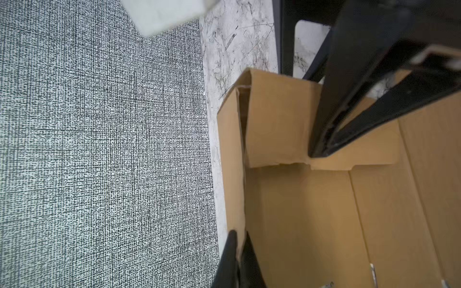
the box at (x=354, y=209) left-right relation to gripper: Right.
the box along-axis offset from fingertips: 0.06 m.
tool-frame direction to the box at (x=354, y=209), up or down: Down.
